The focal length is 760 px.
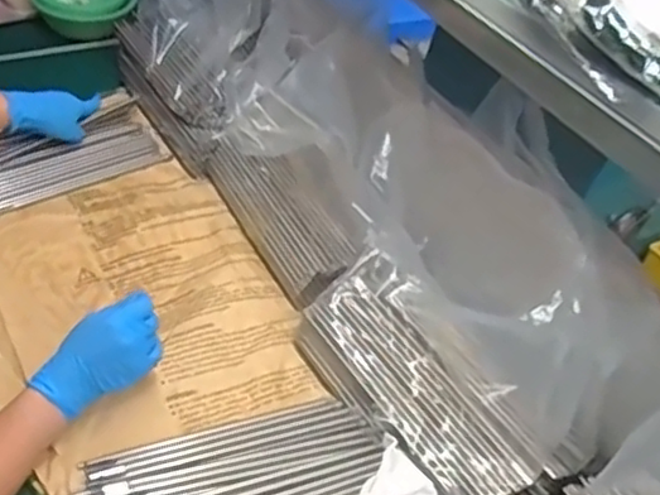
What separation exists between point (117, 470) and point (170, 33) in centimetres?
70.3

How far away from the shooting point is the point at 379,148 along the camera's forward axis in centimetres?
80.8

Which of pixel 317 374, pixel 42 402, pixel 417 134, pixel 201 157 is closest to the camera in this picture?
pixel 42 402

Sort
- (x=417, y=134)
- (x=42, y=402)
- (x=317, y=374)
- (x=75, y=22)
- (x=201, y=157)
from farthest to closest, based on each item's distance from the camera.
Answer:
1. (x=75, y=22)
2. (x=201, y=157)
3. (x=317, y=374)
4. (x=417, y=134)
5. (x=42, y=402)

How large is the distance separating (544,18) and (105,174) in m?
0.689

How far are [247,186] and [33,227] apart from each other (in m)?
0.294

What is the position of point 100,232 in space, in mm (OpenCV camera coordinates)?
(-307, -20, 987)

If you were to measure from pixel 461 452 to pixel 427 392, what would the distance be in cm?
7.2

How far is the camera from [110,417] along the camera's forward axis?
78.7cm

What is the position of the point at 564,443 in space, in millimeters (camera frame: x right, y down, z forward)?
(232, 200, 812)

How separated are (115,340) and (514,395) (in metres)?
0.394

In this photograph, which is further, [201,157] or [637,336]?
[201,157]

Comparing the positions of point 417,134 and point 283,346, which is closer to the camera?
point 417,134

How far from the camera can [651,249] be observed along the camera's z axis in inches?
43.63

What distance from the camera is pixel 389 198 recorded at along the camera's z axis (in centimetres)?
84.8

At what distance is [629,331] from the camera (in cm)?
65.1

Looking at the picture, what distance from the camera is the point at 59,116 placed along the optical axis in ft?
3.558

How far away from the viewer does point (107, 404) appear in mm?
793

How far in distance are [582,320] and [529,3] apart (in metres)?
0.251

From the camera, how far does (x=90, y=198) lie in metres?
1.037

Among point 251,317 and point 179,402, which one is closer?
point 179,402

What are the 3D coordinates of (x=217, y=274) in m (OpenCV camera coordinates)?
(-0.144, 0.035, 0.960)

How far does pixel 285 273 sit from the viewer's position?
0.974m
